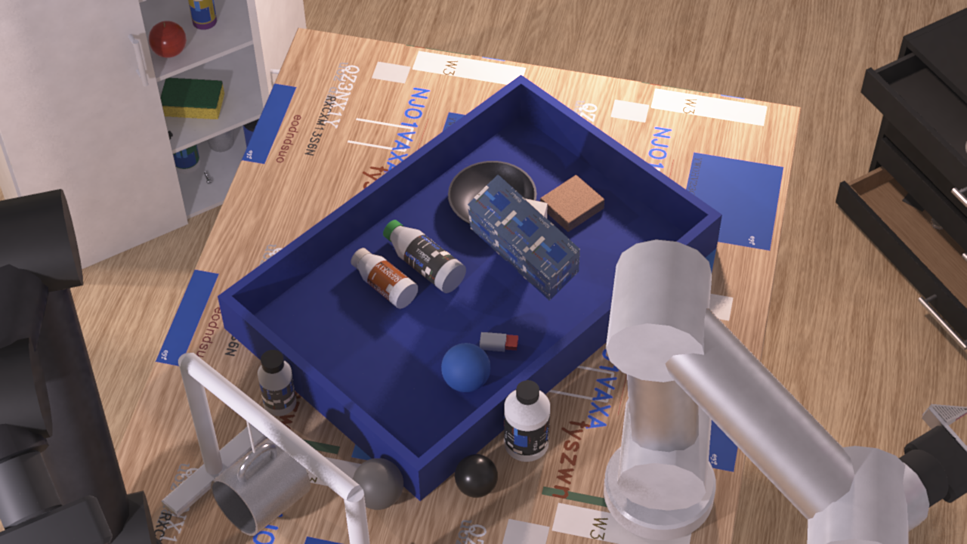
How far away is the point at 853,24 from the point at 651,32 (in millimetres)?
453

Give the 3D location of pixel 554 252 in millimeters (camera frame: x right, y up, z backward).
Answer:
(96, 26, -2297)

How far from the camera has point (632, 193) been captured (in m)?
2.55

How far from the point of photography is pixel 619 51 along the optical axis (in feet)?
12.37

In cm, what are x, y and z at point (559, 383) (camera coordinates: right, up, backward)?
(10.4, -15.3, -234.6)

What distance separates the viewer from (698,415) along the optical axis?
6.826ft

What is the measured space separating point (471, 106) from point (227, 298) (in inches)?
21.67

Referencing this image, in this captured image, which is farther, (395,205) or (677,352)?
(395,205)

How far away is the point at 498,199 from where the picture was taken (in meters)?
2.32

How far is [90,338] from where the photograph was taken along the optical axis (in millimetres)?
3294

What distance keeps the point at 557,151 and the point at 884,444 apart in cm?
95.6

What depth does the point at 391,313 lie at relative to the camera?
241.8 cm

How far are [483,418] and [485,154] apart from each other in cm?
52.9

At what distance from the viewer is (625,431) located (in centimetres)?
214.1

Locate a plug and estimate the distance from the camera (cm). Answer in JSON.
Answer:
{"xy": [498, 341], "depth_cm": 236.6}

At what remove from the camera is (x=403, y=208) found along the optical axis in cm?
253.8

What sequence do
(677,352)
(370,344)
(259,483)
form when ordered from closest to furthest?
(677,352) → (259,483) → (370,344)

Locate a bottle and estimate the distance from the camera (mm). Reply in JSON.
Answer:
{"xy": [526, 422], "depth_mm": 2198}

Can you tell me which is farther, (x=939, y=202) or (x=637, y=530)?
(x=939, y=202)
